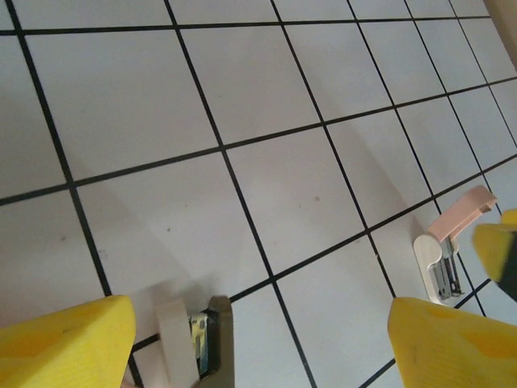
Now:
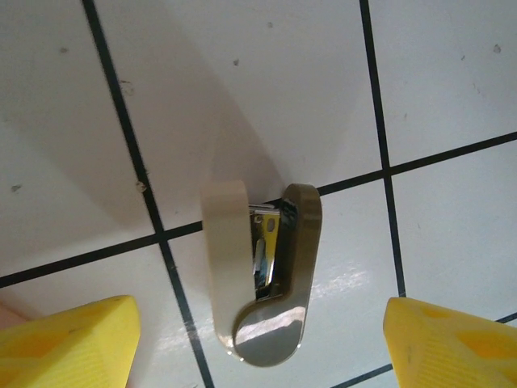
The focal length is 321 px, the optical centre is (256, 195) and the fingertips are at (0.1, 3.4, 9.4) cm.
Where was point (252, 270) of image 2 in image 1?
[195, 358]
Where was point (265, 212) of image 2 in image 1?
[198, 317]
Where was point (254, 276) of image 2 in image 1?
[196, 362]
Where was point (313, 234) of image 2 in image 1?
[229, 324]
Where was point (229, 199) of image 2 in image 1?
[174, 314]
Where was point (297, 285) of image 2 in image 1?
[225, 362]
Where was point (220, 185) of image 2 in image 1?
[167, 306]
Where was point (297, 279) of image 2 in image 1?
[224, 358]
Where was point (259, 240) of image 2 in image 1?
[196, 337]
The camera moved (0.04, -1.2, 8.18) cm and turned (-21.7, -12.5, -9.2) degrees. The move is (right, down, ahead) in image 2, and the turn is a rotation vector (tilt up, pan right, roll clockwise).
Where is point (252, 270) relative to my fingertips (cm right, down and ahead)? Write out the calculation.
Same point in image 1: (195, 358)
Lens distortion: small
Corrected for the turn = (195, 358) rotated by (21.7, 12.5, 9.2) degrees = (256, 218)
Disparity in y = 218 - 270 = -52 px
Pixels from centre = 218 - 195 = 23 px
Depth = (focal length * move down - pixels from centre * move ahead) / disparity = (321 * (-1.2) - 23 * 8.18) / (-52) = (-385.2 - 188.14) / (-52) = -573.34 / (-52) = 11.0 cm
Right of the camera = (x - centre x) * depth / focal length = (252 - 256) * 11.0 / 321 = -0.1 cm
Down from the camera = (y - centre y) * depth / focal length = (270 - 195) * 11.0 / 321 = 2.6 cm
Offset = (right, down, depth) - fingertips = (-0.1, 2.6, 11.0) - (0.1, 3.4, 9.4) = (-0.2, -0.8, 1.6) cm
Between the fingers? no
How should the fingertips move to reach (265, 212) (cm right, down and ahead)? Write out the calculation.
Same point in image 1: (198, 317)
Lens distortion: small
Corrected for the turn = (198, 317) rotated by (21.7, 12.5, 9.2) degrees = (263, 185)
Disparity in y = 185 - 212 = -27 px
Pixels from centre = 185 - 195 = -10 px
Depth = (focal length * move down - pixels from centre * move ahead) / disparity = (321 * (-1.2) - (-10) * 8.18) / (-27) = (-385.2 - (-81.8)) / (-27) = -303.4 / (-27) = 11.2 cm
Right of the camera = (x - centre x) * depth / focal length = (265 - 256) * 11.2 / 321 = 0.3 cm
Down from the camera = (y - centre y) * depth / focal length = (212 - 195) * 11.2 / 321 = 0.6 cm
Offset = (right, down, depth) - fingertips = (0.3, 0.6, 11.2) - (0.1, 3.4, 9.4) = (0.2, -2.8, 1.8) cm
Between the fingers? no
